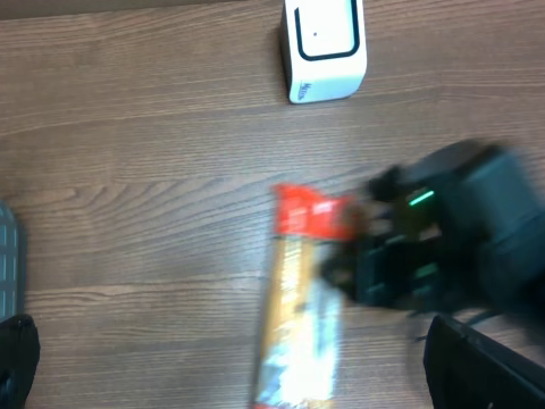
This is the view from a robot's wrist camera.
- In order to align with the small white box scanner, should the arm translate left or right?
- Right.
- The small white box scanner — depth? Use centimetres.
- 43 cm.
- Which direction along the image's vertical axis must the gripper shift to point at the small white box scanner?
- Up.
